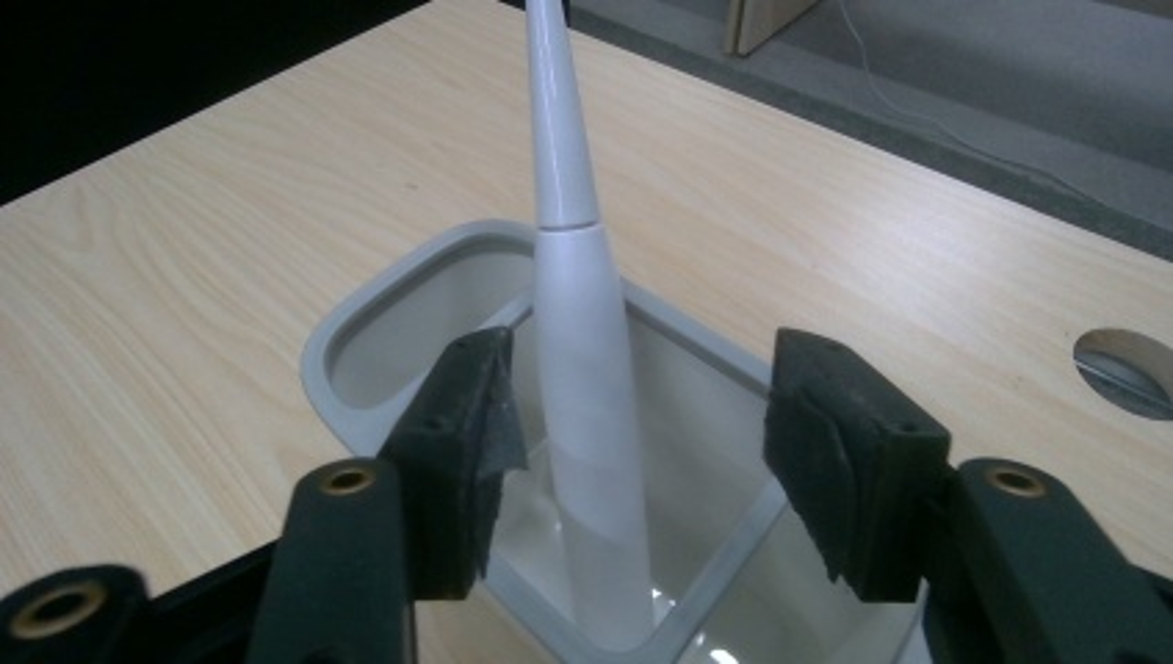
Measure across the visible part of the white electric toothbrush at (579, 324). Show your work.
True size ≈ 2.3 cm
Endpoints: (534, 328), (625, 320)
Size in pixels = √((625 − 534)² + (328 − 320)²) = 91 px
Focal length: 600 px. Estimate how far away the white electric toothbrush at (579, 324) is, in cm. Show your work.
Distance from the camera = focal length × true size ÷ size in pixels = 600 × 2.3 ÷ 91 = 15.2 cm
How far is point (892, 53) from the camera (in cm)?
159.2
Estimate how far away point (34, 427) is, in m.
0.268
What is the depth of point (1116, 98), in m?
1.451
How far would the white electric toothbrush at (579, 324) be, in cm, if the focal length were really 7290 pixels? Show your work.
Distance from the camera = focal length × true size ÷ size in pixels = 7290 × 2.3 ÷ 91 = 184.3 cm
